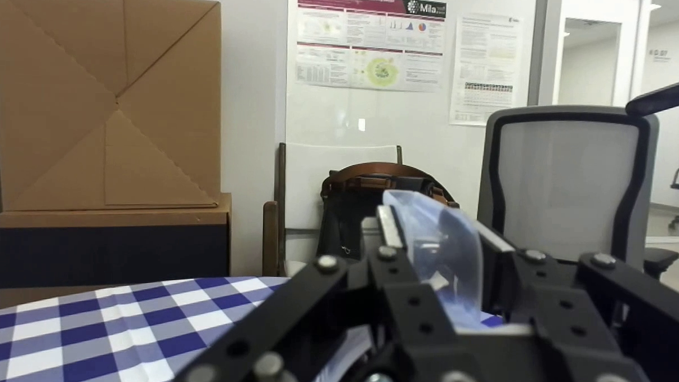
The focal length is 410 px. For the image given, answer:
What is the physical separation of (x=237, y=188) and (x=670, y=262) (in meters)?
1.56

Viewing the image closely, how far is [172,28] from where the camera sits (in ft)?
3.72

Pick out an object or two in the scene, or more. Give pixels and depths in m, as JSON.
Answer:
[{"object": "jar", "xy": [452, 260], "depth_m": 0.142}]

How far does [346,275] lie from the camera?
11.7 cm

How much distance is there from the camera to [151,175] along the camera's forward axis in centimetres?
113.3

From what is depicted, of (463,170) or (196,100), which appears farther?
(463,170)

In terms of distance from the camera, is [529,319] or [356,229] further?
[356,229]

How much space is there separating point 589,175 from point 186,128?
1152mm

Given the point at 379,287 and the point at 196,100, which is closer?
the point at 379,287

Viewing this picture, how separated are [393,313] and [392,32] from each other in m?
1.97

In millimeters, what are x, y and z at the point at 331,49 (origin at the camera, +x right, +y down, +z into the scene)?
(-37, -632, 1831)

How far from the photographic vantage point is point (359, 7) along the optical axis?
184.4 centimetres

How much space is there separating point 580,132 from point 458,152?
0.86 m

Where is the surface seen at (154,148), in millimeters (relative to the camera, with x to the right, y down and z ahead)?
(-507, -116, 1134)

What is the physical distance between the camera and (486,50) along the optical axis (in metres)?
2.03

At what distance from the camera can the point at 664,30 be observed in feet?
8.51

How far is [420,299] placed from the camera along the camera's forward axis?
0.10 m

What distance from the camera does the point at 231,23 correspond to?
1.45m
